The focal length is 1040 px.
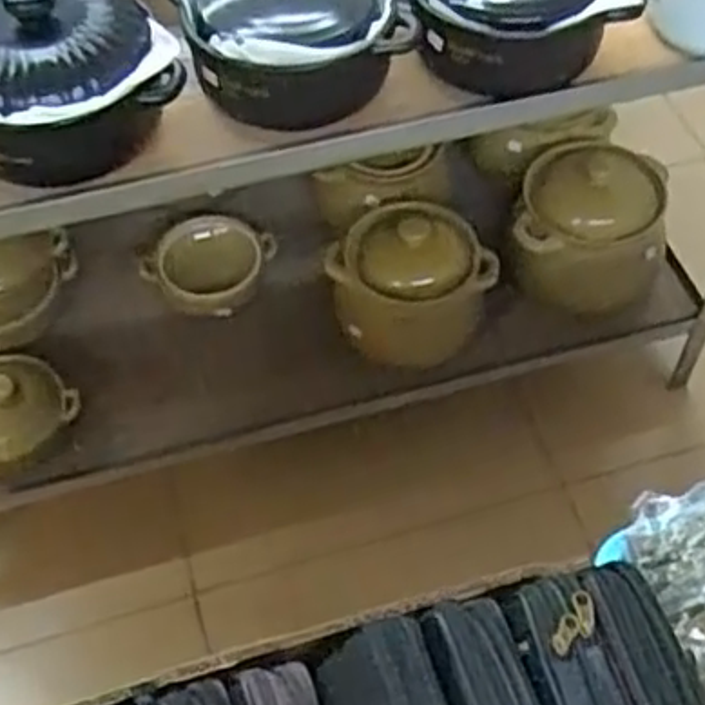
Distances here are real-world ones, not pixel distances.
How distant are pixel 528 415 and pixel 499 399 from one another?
73 millimetres

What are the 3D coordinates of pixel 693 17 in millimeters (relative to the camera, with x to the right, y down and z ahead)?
(386, -380, 1151)

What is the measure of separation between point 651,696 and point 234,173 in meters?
0.710

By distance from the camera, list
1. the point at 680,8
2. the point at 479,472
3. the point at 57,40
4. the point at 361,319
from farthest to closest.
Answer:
1. the point at 479,472
2. the point at 361,319
3. the point at 680,8
4. the point at 57,40

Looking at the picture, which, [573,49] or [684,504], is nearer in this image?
[684,504]

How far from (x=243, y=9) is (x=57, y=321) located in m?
0.710

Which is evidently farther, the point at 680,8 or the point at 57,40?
the point at 680,8

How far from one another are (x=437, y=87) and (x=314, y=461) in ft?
2.238

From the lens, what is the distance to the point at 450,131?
3.800ft

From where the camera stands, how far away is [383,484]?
1.698 meters

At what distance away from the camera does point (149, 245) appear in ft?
5.602

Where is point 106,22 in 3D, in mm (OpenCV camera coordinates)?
(-260, -348, 1083)

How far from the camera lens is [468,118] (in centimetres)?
115.6

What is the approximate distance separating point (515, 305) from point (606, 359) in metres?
0.221

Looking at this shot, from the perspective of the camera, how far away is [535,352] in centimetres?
165.8

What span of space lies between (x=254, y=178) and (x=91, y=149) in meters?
0.177

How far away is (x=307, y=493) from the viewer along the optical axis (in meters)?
1.668

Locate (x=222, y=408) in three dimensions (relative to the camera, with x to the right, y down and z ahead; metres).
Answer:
(-0.199, 0.085, 1.592)

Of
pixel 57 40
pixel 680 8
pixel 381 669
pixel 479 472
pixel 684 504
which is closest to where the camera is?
pixel 381 669

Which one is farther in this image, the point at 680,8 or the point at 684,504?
the point at 680,8

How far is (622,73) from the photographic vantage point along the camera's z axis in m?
1.209

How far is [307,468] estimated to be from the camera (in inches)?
64.47

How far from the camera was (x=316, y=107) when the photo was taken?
1.116 m
